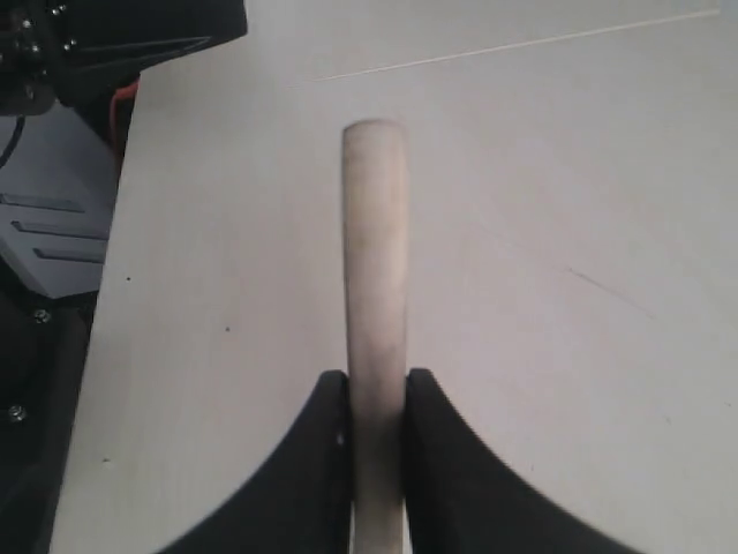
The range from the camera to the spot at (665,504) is 28.7 centimeters.
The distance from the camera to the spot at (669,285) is 39.0 centimeters.
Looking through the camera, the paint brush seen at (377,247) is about 8.9 centimeters away.
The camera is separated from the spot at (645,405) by 32.7 centimeters.
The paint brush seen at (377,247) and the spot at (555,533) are 4.5 centimeters apart.
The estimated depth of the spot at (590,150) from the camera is 50.8 centimeters.
